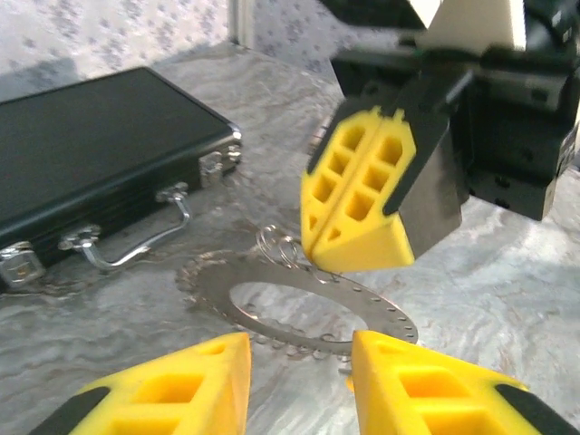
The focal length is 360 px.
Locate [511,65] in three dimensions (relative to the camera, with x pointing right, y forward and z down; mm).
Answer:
(75, 121, -53)

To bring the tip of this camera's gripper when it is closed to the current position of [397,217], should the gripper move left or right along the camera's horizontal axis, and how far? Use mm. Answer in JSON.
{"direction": "right", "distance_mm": 34}

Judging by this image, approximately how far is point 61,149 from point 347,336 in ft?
1.059

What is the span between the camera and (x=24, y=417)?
0.242m

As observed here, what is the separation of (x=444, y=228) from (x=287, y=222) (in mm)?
256

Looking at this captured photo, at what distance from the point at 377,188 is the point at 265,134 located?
0.395 m

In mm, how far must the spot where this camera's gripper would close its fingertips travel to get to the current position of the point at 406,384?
30

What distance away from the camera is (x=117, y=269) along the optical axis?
330 millimetres

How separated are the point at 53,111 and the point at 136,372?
415mm

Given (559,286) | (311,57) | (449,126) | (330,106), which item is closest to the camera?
(449,126)

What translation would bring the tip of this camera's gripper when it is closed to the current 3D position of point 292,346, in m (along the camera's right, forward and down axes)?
(-0.003, 0.204, 0.072)

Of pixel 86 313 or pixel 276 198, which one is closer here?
pixel 86 313

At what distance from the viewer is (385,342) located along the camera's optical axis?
3.24 inches

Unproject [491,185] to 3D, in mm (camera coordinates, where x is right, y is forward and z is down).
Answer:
(85, 153, -14)

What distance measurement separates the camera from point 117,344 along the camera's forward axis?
11.11 inches

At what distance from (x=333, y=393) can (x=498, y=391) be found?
0.780 feet

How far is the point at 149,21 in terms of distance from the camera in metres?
0.598

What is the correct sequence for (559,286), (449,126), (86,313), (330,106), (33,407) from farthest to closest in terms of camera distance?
(330,106) > (559,286) > (86,313) > (33,407) > (449,126)

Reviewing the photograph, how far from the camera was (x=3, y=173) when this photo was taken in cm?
31.0

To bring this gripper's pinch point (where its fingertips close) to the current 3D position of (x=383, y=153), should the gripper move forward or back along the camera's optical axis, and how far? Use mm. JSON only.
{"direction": "forward", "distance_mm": 43}

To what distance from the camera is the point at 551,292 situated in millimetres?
367

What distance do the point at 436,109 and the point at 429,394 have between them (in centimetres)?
9.3

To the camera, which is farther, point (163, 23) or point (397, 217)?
point (163, 23)

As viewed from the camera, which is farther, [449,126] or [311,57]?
[311,57]

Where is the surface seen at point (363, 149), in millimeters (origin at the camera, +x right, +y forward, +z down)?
(27, 139, -27)

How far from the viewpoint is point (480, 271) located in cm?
37.6

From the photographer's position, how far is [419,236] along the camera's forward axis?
139mm
